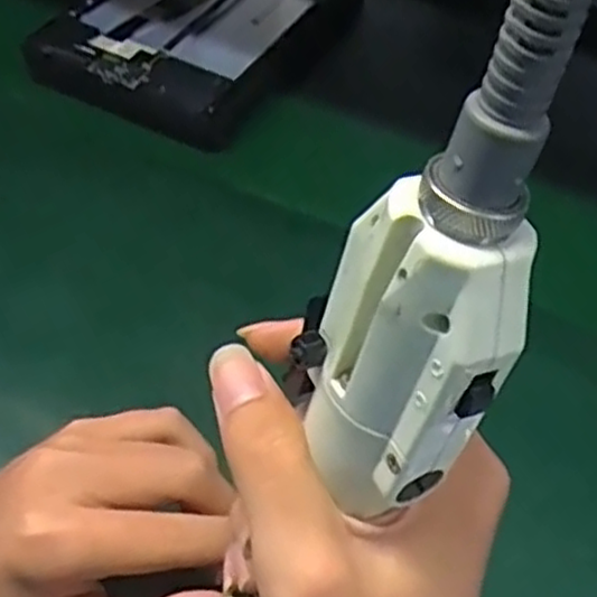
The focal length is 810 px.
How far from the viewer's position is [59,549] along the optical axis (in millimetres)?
250

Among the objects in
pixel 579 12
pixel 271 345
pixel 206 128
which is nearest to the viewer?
pixel 579 12

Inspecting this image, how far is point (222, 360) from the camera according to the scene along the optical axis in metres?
0.212

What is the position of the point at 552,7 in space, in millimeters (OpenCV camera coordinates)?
(39, -44, 123)

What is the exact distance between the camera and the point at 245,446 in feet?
0.641

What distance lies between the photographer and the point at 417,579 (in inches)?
8.10

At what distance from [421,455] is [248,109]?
404mm

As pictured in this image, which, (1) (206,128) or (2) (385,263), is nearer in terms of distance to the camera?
(2) (385,263)

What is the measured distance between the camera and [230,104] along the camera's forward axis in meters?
0.530

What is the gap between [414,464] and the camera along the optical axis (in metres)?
0.175

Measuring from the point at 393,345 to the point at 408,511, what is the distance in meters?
0.060

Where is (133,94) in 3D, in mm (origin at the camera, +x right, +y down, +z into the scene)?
(-109, -135, 536)

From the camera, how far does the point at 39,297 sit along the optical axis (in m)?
0.406

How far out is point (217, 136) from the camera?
523 millimetres

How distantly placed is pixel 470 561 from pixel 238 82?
1.307 feet

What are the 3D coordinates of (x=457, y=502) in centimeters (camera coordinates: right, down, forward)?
(4.1, 5.2, 20.8)

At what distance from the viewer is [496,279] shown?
5.84 inches

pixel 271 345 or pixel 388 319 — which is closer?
pixel 388 319

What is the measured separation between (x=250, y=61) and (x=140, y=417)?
32.1 cm

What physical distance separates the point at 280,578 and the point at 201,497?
9.2 centimetres

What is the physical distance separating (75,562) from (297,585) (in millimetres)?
99

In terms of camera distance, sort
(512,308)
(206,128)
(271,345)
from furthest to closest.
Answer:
(206,128)
(271,345)
(512,308)

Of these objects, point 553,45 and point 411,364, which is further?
point 411,364
